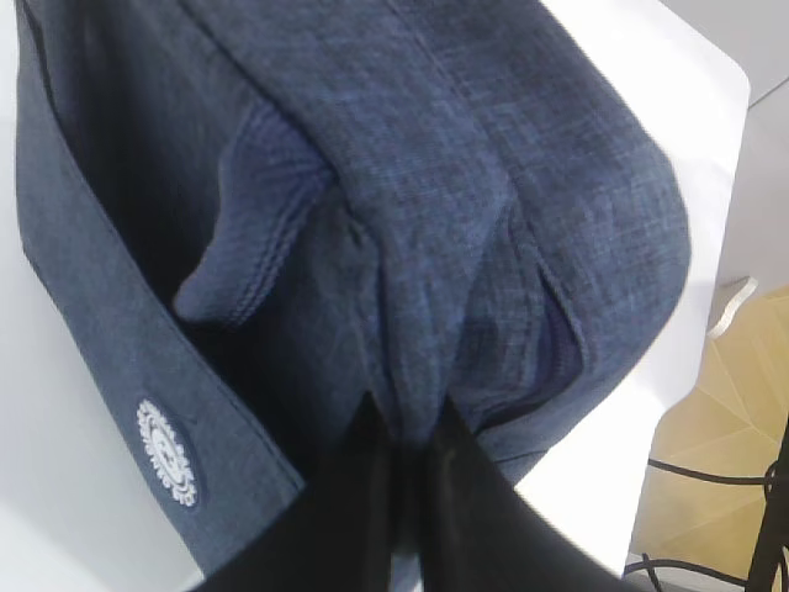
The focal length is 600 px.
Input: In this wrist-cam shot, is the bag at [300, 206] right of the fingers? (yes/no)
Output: No
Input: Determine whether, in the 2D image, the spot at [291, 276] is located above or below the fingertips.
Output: Above
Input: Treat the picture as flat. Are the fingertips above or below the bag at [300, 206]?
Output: Below
